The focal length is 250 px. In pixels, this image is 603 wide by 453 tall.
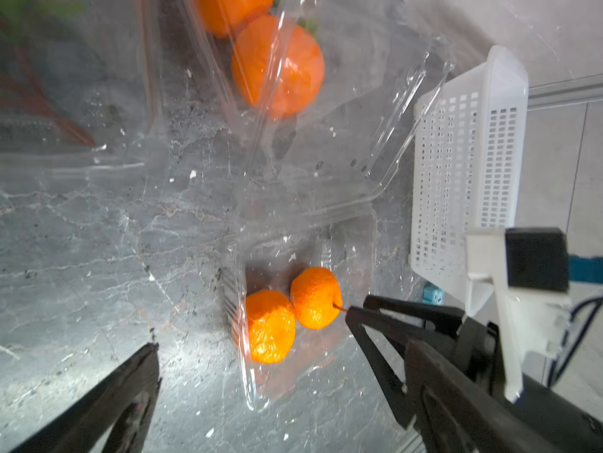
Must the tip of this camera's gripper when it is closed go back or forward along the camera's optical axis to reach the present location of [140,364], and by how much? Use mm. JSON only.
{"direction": "back", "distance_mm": 17}

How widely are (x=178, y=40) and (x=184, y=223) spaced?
0.123 m

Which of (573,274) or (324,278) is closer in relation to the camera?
(573,274)

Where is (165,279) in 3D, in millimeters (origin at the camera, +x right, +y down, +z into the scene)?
(-104, 37, 188)

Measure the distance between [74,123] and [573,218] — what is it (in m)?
0.775

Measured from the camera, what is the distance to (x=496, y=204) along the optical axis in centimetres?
53.1

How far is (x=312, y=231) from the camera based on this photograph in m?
0.292

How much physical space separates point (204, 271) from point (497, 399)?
0.208 meters

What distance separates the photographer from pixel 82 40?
0.136 meters

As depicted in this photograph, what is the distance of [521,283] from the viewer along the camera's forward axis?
153 millimetres

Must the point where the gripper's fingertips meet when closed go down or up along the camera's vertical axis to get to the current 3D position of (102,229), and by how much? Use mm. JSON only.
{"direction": "up", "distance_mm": 45}

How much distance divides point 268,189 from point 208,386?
0.176 metres

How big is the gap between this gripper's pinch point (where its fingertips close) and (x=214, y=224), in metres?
0.140

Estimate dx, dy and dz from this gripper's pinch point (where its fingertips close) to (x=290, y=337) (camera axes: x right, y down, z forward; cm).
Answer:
(-0.4, 4.6, 13.4)

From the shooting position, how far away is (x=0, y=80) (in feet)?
0.384

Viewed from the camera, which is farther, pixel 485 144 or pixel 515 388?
pixel 485 144

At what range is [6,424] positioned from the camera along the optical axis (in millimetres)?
138

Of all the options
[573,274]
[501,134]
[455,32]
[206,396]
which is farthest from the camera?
[501,134]

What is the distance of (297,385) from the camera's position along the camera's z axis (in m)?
0.309

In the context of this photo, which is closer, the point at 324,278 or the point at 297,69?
the point at 297,69

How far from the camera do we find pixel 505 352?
0.521 ft

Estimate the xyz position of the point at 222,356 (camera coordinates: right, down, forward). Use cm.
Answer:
(-7.3, 11.2, 23.2)

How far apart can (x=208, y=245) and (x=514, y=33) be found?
22.19 inches

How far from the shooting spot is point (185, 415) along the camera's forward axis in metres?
0.215

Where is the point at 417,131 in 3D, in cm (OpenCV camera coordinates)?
(18.5, -14.3, 41.8)

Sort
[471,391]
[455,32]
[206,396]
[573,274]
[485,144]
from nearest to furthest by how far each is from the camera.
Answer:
[471,391], [573,274], [206,396], [485,144], [455,32]

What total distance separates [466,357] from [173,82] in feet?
0.848
